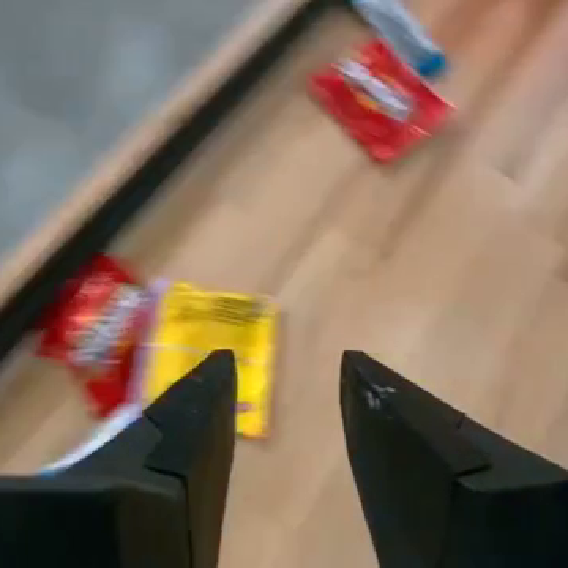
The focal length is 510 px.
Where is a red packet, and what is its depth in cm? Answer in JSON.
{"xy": [371, 92], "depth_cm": 35.7}
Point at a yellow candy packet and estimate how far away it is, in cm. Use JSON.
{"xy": [205, 322], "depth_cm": 29.2}
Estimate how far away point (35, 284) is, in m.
0.293
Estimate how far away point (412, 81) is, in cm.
36.4
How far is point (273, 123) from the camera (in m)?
0.353
